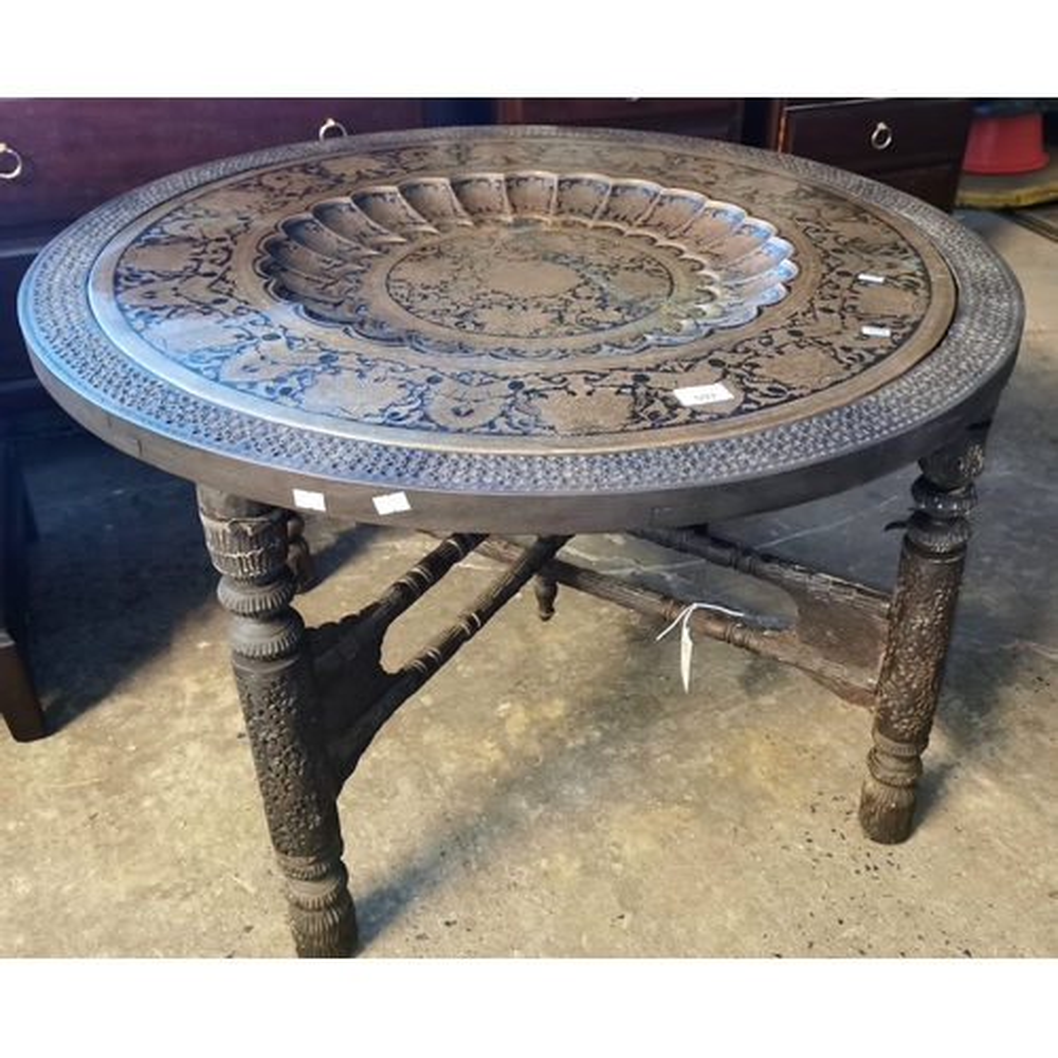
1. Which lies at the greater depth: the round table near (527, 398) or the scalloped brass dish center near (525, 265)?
That would be the scalloped brass dish center.
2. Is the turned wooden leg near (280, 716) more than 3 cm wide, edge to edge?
yes
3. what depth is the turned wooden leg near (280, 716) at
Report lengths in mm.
It's about 1206 mm away.
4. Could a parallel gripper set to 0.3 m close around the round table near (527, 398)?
no
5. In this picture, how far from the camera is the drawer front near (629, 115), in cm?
Looks like 201.3 cm.
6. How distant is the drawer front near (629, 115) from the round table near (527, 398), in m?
I'd say 0.975 m.
